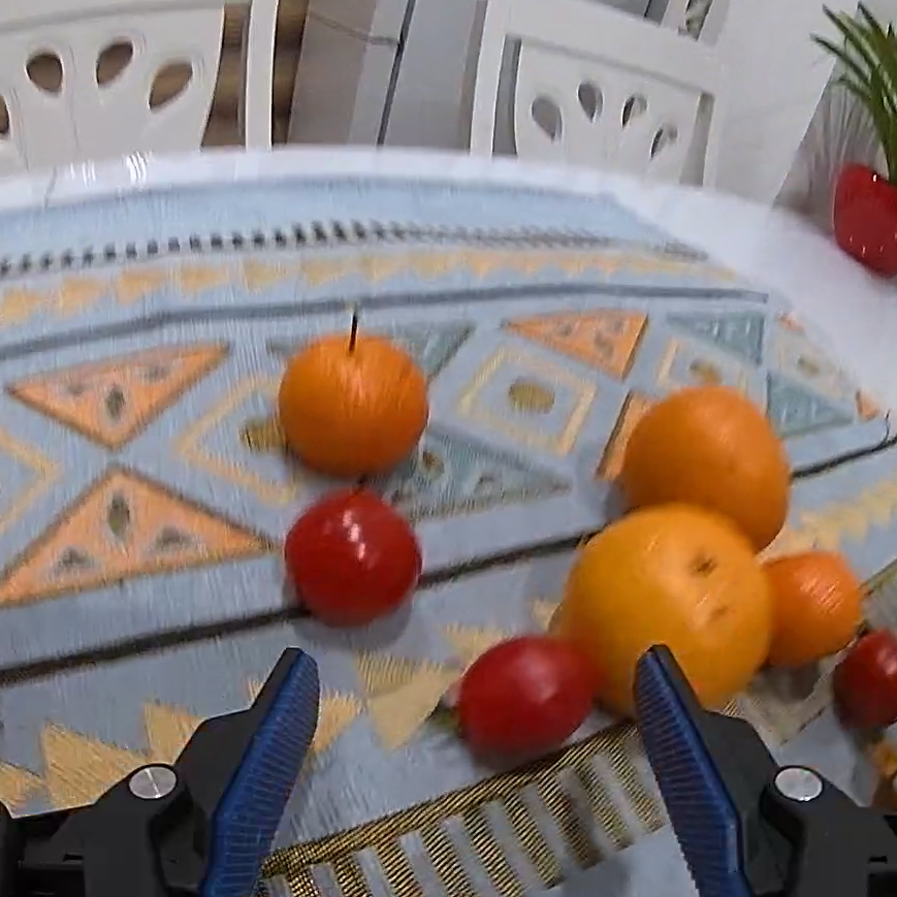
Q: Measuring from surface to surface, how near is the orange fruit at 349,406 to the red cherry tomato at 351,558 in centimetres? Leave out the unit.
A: 3
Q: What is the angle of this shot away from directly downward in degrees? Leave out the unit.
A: 47
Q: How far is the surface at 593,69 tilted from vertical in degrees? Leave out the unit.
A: 9
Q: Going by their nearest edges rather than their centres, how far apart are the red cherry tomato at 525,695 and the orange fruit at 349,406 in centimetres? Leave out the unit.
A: 7
